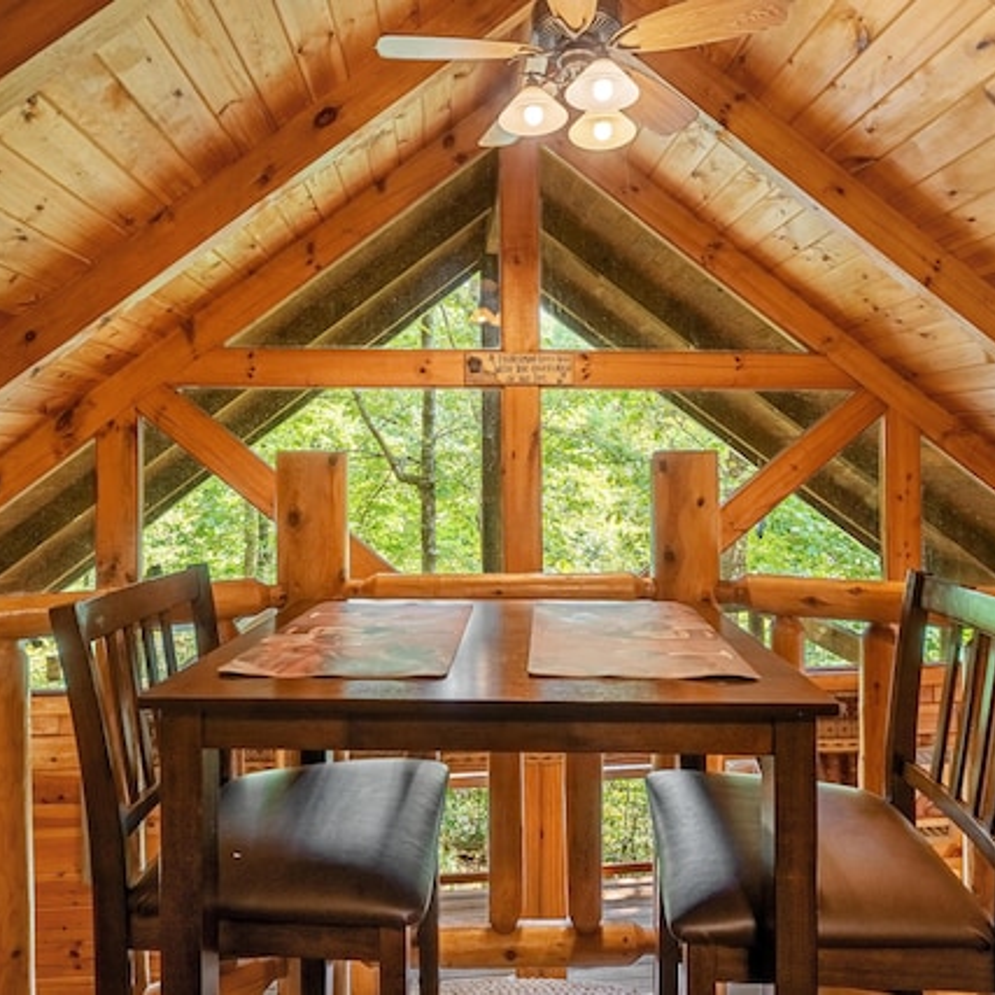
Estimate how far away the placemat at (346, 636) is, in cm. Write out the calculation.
Edge pixels: (222, 666), (452, 664)
Real size ≈ 34.0 cm
Apparent size = √((452 - 222)² + (666 - 664)²) = 230 px
Focal length ≈ 790 px
Distance = focal length × real size / apparent size = 790 × 34.0 / 230 = 116.8 cm
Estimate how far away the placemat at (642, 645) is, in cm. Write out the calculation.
Edge pixels: (526, 670), (754, 670)
Real size ≈ 34.0 cm
Apparent size = 754 - 526 = 228 px
Distance = focal length × real size / apparent size = 790 × 34.0 / 228 = 117.8 cm
